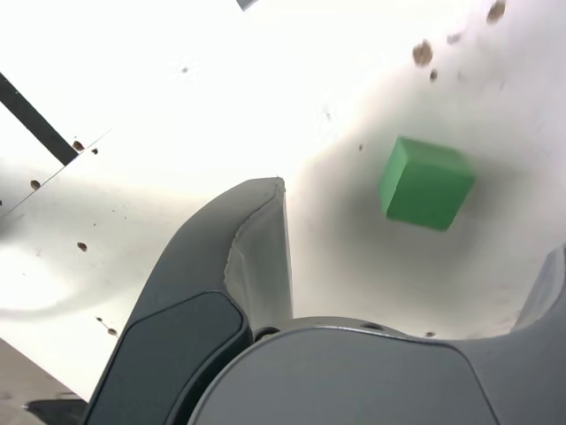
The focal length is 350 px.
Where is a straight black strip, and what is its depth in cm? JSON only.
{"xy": [36, 120], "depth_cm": 26.0}
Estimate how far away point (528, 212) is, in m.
0.24
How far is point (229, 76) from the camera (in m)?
0.22
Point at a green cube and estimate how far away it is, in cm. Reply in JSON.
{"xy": [425, 183], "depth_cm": 19.7}
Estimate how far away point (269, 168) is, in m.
0.25
